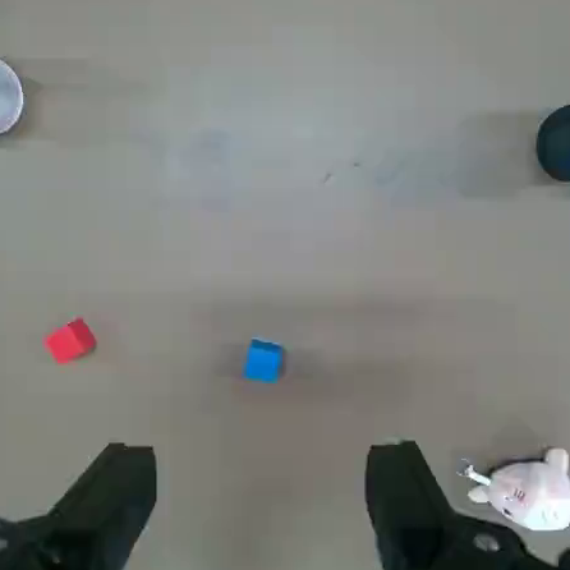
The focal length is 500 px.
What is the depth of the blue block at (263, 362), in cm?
55.3
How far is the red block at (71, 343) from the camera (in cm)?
54.8
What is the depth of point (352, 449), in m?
0.598
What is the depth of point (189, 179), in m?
0.537
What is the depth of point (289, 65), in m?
0.516
